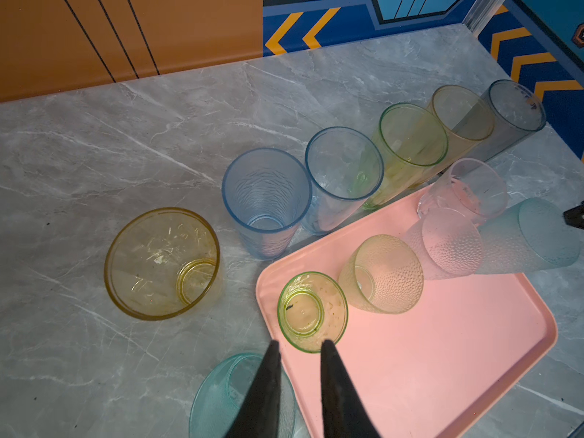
fingertip aim correction toward the pink tray at (x=433, y=362)	Right 17.3 cm; down 22.2 cm
forward gap from the gripper tips along the tool axis to the pink tray at (x=433, y=362)	14.5 cm
